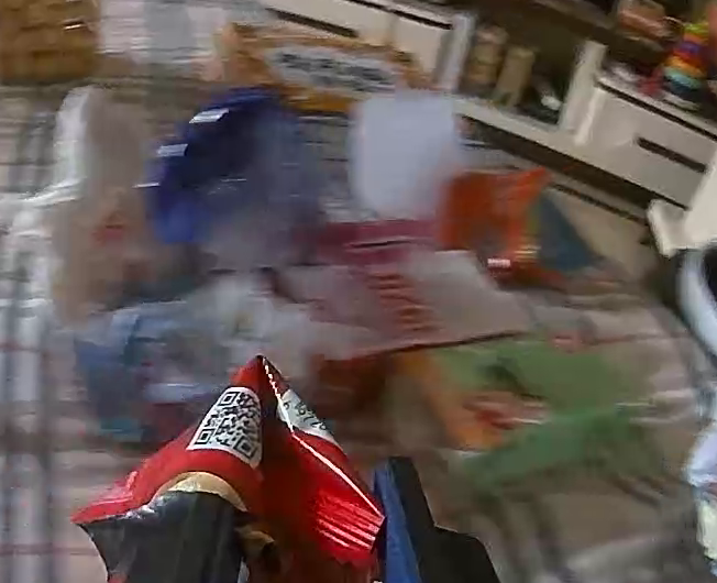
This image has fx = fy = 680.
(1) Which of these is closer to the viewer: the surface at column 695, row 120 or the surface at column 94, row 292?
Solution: the surface at column 94, row 292
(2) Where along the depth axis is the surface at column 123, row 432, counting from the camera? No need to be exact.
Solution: 19 cm
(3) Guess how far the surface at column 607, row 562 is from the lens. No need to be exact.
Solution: 21 cm
